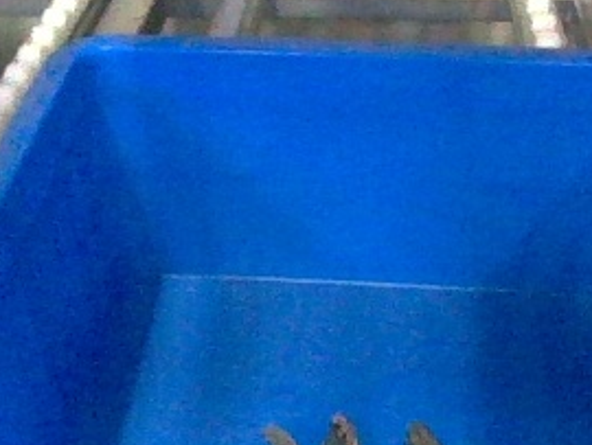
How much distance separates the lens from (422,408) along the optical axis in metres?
0.488

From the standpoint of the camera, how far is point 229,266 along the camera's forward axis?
57.5cm

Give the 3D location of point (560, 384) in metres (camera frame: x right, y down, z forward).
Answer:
(0.153, 0.094, 0.500)

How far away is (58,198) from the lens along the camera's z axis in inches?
17.78

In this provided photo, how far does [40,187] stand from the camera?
431 mm

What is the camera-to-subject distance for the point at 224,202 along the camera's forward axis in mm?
548

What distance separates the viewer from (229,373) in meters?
0.512

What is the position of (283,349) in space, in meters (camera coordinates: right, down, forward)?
(-0.007, 0.077, 0.528)

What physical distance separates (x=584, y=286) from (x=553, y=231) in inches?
1.88

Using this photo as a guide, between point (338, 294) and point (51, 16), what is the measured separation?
17.15 inches

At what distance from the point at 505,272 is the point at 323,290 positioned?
11.7cm

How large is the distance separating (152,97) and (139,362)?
0.515 feet

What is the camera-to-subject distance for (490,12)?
0.925 meters

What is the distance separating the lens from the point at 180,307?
557 millimetres

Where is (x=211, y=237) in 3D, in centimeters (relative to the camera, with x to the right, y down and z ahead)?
(-5.4, 1.0, 56.4)

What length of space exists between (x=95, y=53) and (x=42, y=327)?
0.527 feet

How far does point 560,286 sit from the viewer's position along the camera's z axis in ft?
1.836
